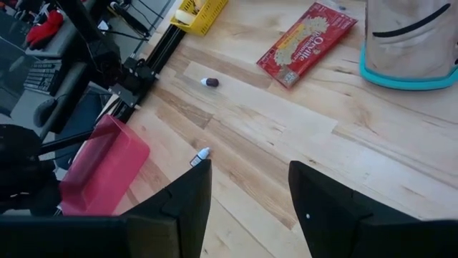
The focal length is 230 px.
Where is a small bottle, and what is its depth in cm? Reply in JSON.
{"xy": [204, 153], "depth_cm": 46.1}
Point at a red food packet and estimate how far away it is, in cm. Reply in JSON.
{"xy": [323, 24], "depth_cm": 42.0}
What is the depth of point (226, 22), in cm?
60.9
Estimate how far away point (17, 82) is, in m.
1.58
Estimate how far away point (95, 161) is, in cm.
66.5
